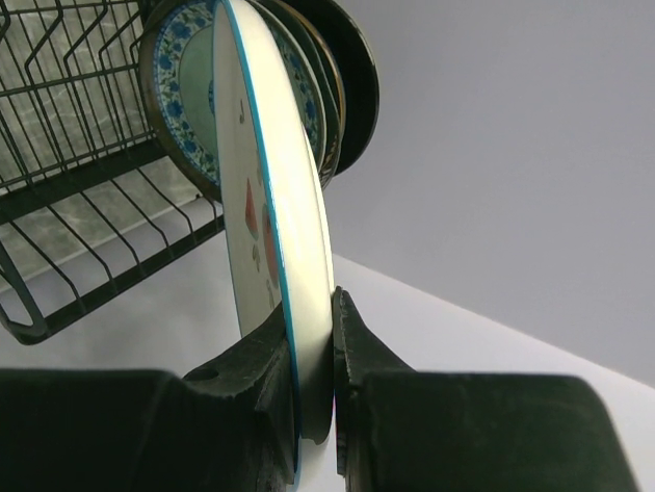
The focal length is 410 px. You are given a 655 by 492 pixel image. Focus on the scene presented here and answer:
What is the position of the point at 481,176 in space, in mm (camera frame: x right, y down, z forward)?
(155, -70, 407)

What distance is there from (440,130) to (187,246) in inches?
10.50

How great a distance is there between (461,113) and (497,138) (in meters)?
0.042

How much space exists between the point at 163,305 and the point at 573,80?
472 millimetres

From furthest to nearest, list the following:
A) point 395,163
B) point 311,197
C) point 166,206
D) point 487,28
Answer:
point 166,206
point 395,163
point 487,28
point 311,197

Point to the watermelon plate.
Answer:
(267, 205)

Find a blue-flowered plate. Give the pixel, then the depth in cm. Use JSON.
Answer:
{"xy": [168, 91], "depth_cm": 30.1}

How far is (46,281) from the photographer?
1.612 feet

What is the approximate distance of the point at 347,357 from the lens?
0.271 ft

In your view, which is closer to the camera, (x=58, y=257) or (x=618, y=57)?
(x=618, y=57)

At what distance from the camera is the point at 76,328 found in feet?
1.481

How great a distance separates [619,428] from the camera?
1.236 feet

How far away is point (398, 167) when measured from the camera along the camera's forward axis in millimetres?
456

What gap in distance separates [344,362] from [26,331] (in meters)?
0.230

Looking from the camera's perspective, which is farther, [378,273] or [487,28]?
[378,273]

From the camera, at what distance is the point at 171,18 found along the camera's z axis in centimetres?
25.7

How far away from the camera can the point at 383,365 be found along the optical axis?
78mm

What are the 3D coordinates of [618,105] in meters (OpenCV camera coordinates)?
(0.229, -0.111, 0.316)

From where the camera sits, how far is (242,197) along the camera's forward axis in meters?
0.221

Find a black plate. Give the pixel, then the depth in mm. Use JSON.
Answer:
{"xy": [357, 91], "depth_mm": 291}
